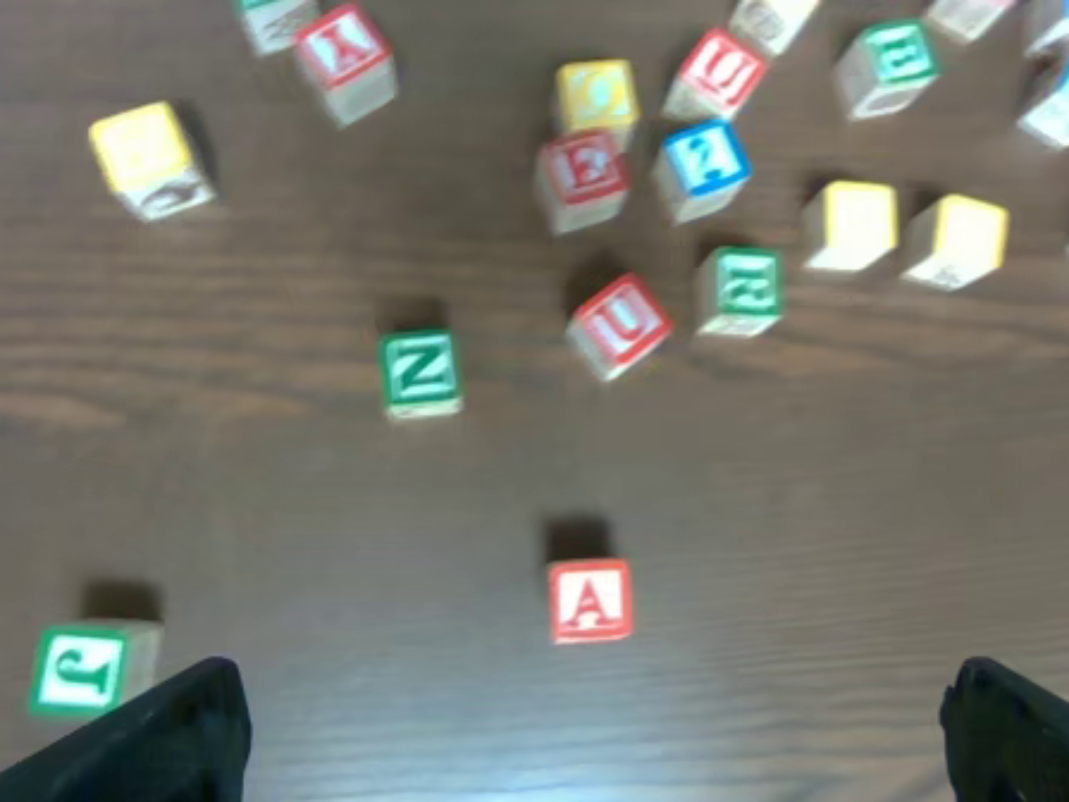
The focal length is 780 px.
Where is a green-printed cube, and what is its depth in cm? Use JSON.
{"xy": [423, 383], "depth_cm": 30.5}
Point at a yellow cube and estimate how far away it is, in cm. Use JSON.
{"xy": [853, 211], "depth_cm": 34.1}
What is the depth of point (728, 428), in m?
0.351
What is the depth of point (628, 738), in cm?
32.7
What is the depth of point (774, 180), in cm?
37.2
